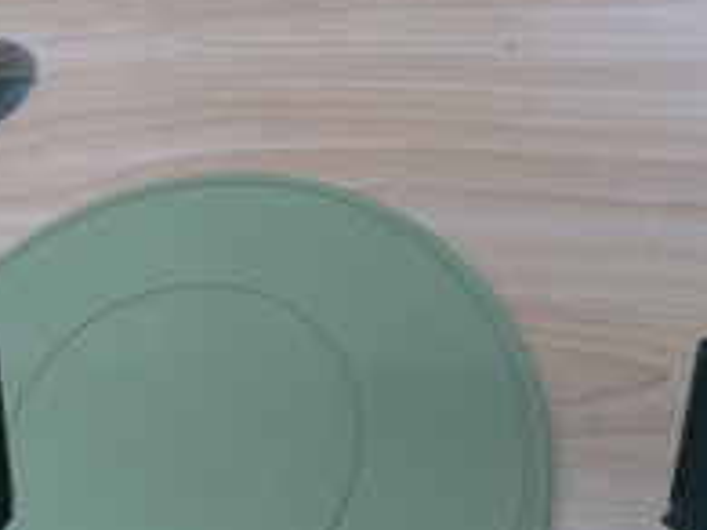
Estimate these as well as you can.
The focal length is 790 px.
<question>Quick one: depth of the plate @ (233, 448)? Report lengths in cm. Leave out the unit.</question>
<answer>17.1</answer>
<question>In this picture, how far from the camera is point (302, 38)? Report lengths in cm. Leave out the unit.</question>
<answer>25.9</answer>
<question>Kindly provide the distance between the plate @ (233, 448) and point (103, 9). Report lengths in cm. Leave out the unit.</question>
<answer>18.2</answer>
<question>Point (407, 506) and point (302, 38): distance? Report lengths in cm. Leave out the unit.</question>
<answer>15.9</answer>
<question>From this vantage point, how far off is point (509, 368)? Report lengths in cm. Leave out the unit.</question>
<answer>17.9</answer>
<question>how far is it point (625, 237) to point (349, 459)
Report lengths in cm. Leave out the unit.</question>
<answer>9.0</answer>
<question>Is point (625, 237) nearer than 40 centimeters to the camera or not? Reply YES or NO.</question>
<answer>YES</answer>
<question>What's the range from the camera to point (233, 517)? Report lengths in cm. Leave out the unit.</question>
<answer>16.2</answer>
